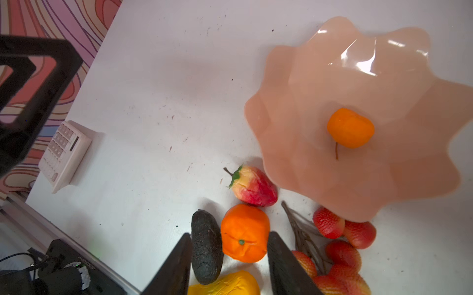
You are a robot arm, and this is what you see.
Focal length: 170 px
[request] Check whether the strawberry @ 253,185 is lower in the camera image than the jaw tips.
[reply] No.
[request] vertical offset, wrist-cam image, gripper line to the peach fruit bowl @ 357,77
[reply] Up by 62 millimetres.
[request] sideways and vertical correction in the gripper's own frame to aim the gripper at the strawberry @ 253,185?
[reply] Right by 39 millimetres and down by 65 millimetres.
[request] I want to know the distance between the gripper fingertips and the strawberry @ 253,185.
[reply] Approx. 146 millimetres.
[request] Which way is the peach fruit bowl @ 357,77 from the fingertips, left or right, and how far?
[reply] Right by 205 millimetres.
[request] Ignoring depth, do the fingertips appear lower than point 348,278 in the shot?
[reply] No.
